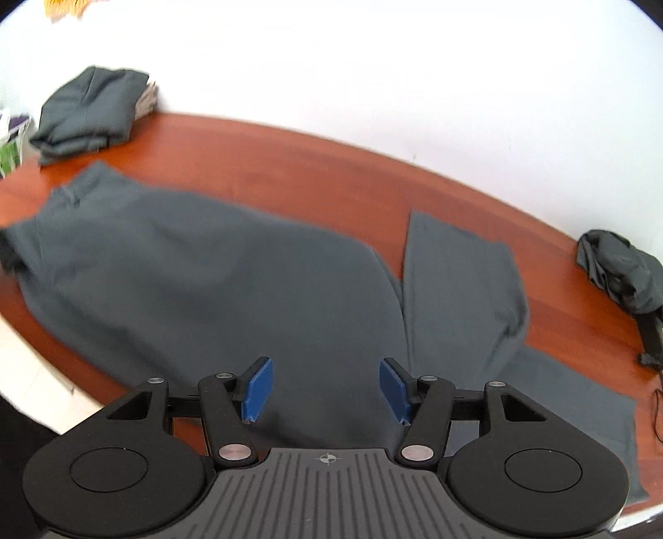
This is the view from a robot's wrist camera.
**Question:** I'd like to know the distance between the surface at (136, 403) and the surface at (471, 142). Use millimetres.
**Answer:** 744mm

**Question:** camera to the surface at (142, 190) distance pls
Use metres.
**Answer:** 0.409m

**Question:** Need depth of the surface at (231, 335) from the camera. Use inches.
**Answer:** 12.0in

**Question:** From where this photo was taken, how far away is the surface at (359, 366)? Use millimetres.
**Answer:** 311mm

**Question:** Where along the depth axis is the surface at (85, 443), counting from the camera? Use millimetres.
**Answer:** 48mm

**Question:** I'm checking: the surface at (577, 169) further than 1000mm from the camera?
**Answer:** no

